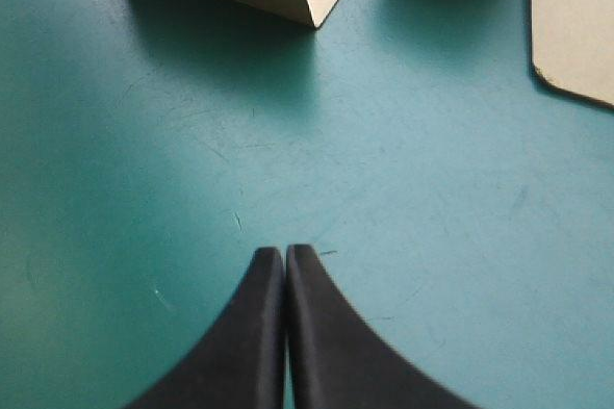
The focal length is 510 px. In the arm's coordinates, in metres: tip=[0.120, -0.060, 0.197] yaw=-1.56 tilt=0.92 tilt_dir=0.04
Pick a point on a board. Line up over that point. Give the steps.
Board: pixel (572, 8)
Spot straight below the gripper: (299, 375)
Error right in the picture ≈ 0.182 m
Error up in the picture ≈ 0.205 m
Picture right, in the arm's axes = (cos(yaw), sin(yaw)) = (cos(-1.56), sin(-1.56)) = (0.011, -1.000)
Picture up, in the arm's axes = (-sin(yaw), cos(yaw)) = (1.000, 0.011)
Move = error right × picture right + error up × picture up = 0.182 × (0.011, -1.000) + 0.205 × (1.000, 0.011) = (0.207, -0.180) m
New position = tip + move = (0.120, -0.060) + (0.207, -0.180) = (0.327, -0.240) m
Distance to move = √(0.207² + (-0.180)²) = 0.274 m
Lined up before moving (within 0.02 m)? 0.274 ≥ 0.02, so no
